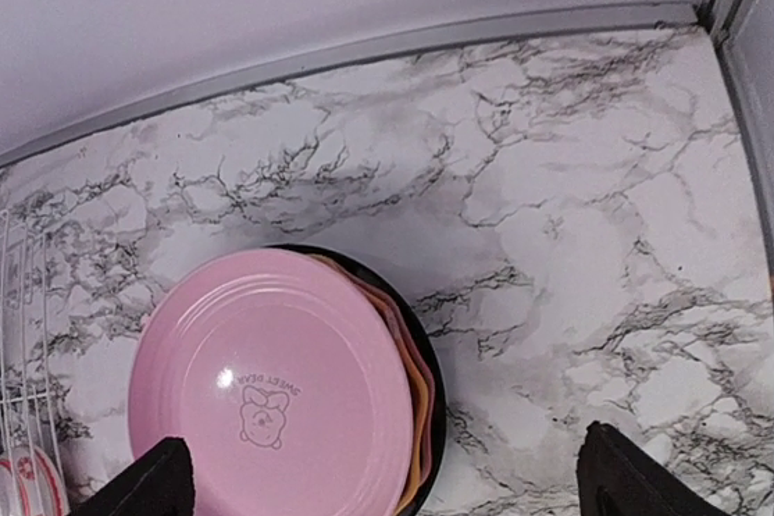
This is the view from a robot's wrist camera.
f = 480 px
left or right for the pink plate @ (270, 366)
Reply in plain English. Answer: The answer is left.
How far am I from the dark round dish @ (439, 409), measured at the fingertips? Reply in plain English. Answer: I estimate 17cm.
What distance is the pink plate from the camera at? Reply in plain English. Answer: It's about 27cm away.
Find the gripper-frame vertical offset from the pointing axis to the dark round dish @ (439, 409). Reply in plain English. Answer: You'd move 12cm down.
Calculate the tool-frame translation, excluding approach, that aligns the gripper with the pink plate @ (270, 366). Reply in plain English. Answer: Move the gripper 7cm left and 11cm down.
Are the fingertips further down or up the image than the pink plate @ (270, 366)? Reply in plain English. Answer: In the image, the fingertips appear further down.
